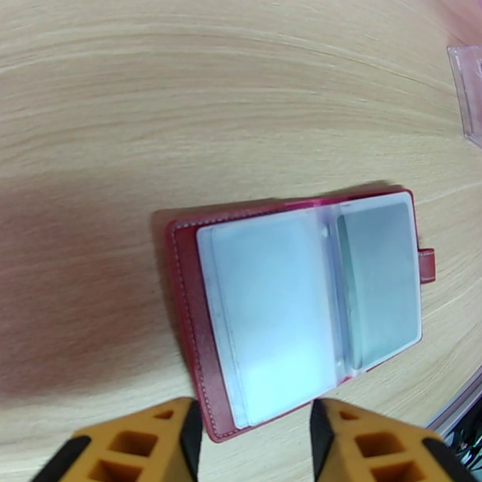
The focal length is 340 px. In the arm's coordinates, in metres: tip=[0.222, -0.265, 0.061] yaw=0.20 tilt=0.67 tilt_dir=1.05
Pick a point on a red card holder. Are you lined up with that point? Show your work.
Red card holder: at (182, 248)
Going straight down, the gripper lands at: (200, 364)
Offset right in the picture ~ -0.008 m
Offset up in the picture ~ 0.048 m
Picture right, in the arm's axes = (cos(yaw), sin(yaw)) = (cos(0.20), sin(0.20)) = (0.980, 0.199)
Picture up, in the arm's axes = (-sin(yaw), cos(yaw)) = (-0.199, 0.980)
Move = offset right * picture right + offset up * picture up = -0.008 * (0.980, 0.199) + 0.048 * (-0.199, 0.980) = (-0.017, 0.045) m
Goal = tip + move = (0.222, -0.265) + (-0.017, 0.045) = (0.205, -0.220) m
Distance to move = sqrt((-0.017)**2 + 0.045**2) = 0.048 m
Lined up (within 0.02 m)? 0.048 >= 0.02, so no
